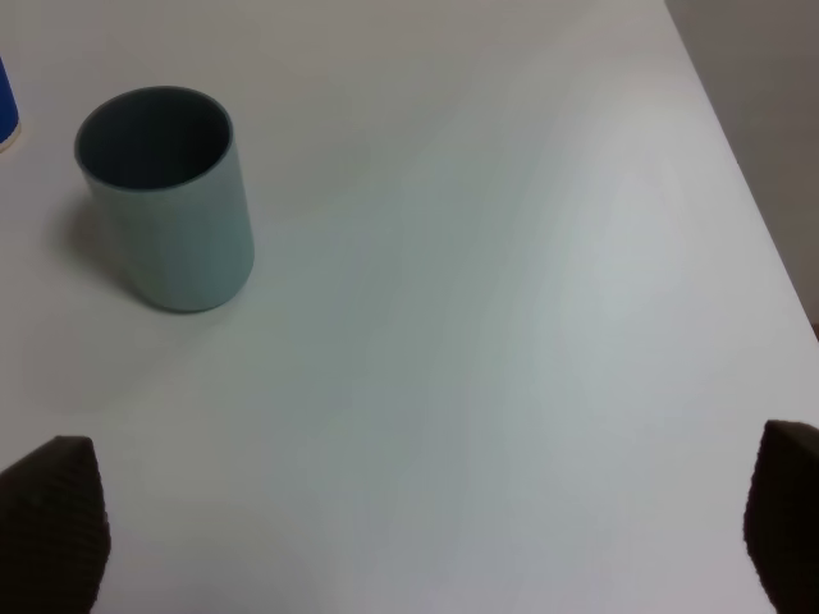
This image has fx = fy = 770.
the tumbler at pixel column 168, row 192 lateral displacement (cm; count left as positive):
+9.9
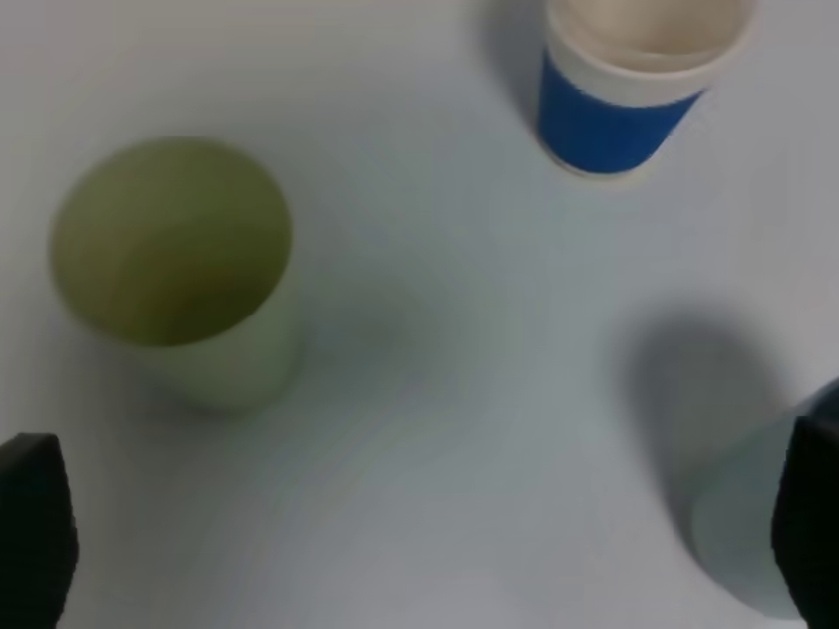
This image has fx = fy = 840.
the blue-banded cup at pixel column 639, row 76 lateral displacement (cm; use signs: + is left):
-8.0
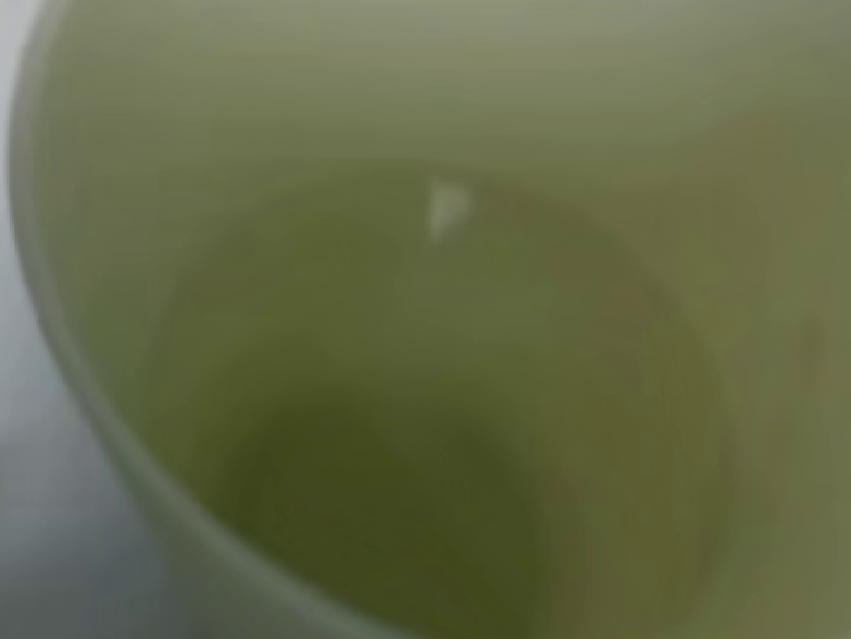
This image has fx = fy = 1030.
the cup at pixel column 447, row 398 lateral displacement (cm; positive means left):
-1.7
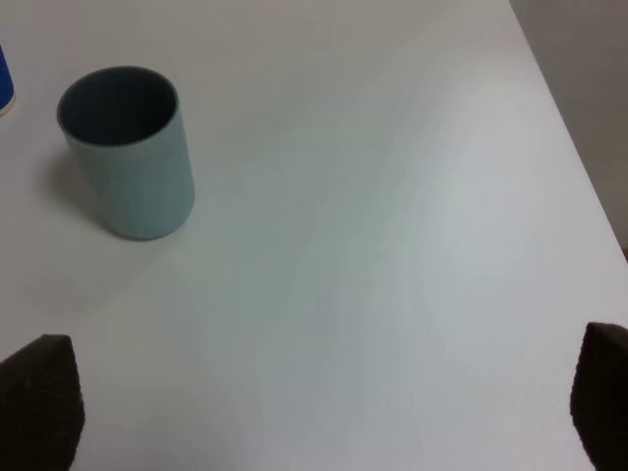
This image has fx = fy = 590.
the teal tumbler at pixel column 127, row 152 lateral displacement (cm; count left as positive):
+10.1
